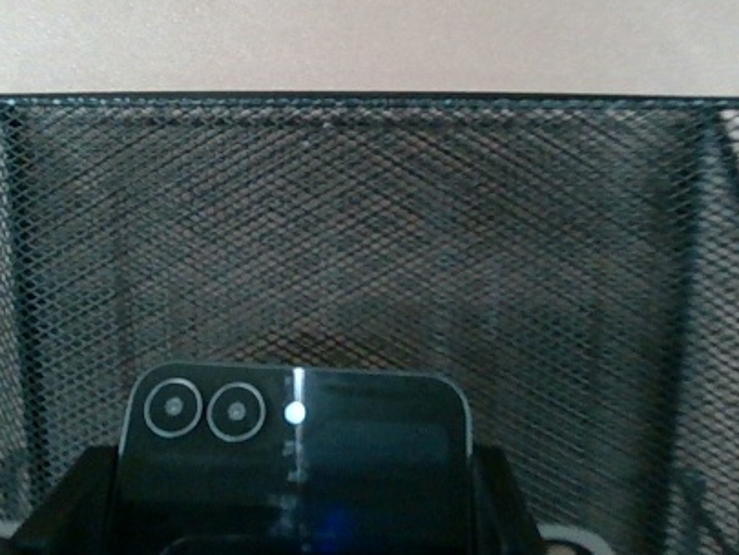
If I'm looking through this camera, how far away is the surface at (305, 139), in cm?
I'd say 24.0 cm.

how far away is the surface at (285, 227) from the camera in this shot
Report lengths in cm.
Around 24.9 cm.

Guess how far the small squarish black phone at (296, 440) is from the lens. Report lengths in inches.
5.6 in, roughly.

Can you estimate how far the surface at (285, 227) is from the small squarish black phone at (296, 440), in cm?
About 11.8 cm, straight-line.

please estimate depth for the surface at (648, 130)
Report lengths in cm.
Close to 23.8 cm.

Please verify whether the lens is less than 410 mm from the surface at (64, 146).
yep

